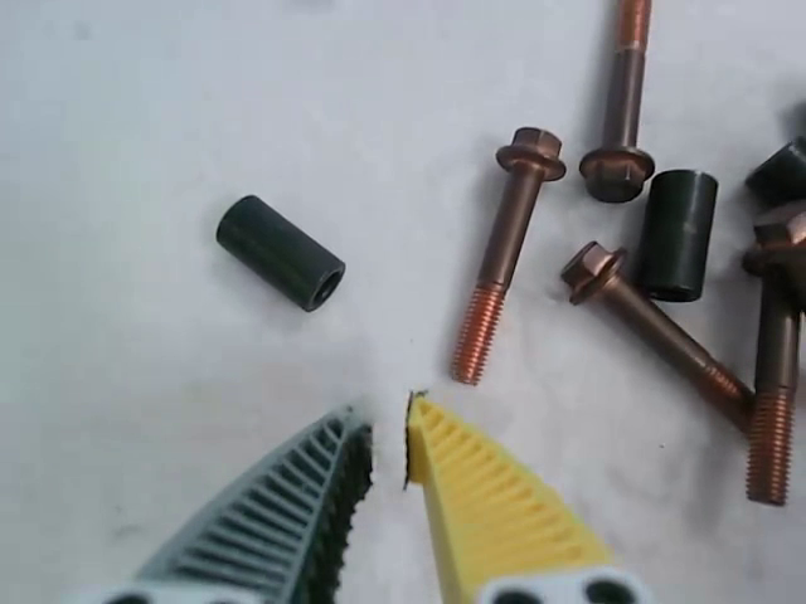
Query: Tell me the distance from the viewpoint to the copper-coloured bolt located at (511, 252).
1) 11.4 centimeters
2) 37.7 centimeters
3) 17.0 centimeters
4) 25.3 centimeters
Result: 3
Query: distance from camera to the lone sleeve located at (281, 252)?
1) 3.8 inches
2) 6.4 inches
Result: 2
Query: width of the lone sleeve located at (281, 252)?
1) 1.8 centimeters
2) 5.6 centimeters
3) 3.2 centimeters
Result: 1
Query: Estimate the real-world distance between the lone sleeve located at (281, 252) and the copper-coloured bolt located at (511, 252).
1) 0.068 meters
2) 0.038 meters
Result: 1
